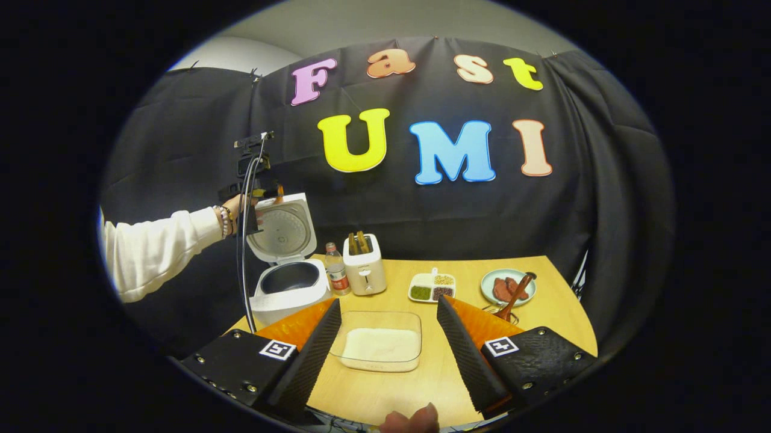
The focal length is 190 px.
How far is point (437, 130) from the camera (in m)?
0.71
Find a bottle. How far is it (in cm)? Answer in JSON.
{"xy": [333, 260], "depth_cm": 59.1}
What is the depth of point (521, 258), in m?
0.69
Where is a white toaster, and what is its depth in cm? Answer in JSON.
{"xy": [365, 272], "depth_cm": 58.3}
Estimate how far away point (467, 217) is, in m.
0.80
